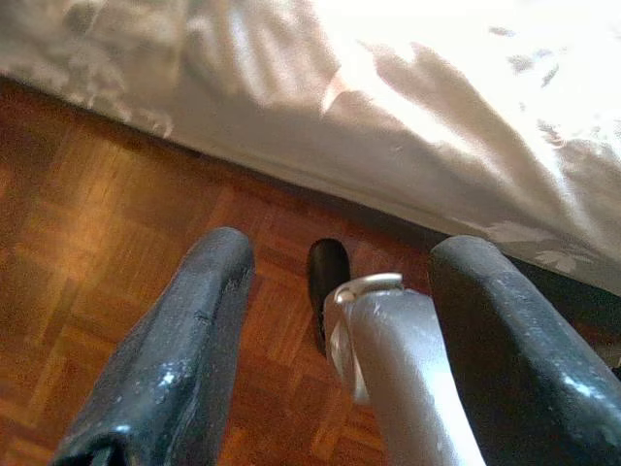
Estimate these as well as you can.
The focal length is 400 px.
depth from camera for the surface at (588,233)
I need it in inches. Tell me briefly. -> The surface at (588,233) lies at roughly 11.8 in from the camera.
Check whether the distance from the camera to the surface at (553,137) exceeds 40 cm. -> no
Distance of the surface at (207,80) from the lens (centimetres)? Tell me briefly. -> The surface at (207,80) is at a depth of 28.7 cm.
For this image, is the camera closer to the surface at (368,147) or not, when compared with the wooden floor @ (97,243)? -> yes
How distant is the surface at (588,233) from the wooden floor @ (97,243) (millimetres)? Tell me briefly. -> The straight-line distance between the wooden floor @ (97,243) and the surface at (588,233) is 694 mm.
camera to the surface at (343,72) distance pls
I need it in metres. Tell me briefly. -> The surface at (343,72) appears at a camera distance of 0.262 m.
